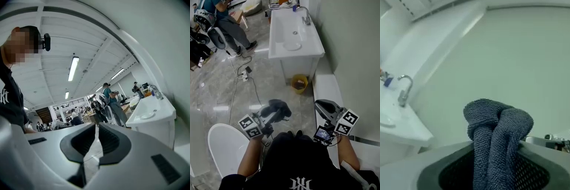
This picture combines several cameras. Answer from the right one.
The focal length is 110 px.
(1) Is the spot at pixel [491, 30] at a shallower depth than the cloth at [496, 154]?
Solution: No
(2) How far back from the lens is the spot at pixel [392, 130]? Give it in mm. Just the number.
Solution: 526
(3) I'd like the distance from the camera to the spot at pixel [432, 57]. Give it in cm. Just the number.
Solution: 131.4
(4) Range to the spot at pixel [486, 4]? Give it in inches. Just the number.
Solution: 61.5
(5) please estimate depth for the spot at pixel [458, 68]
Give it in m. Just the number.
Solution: 1.177
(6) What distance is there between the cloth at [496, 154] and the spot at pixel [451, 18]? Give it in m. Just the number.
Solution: 2.117
